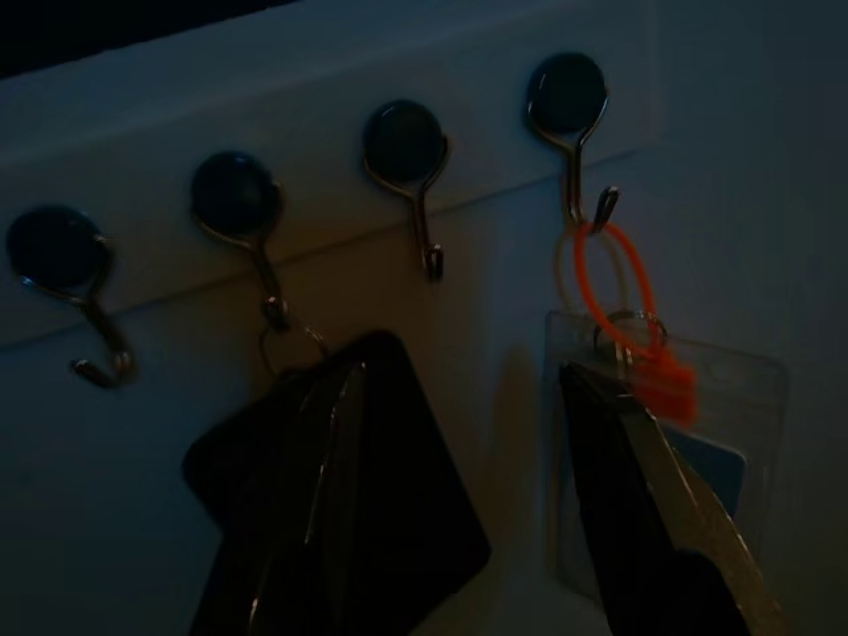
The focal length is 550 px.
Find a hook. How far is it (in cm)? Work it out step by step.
Location: (57, 251)
Endpoints: (33, 210), (130, 373)
Apparent span = √((130 − 33)² + (373 − 210)²) = 190 px
Real span ≈ 3.9 cm
Depth = focal length × real span ÷ apparent span = 550 × 3.9 ÷ 190 = 11.3 cm
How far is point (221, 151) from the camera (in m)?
0.116
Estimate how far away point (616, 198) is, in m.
0.142
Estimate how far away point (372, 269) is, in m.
0.134
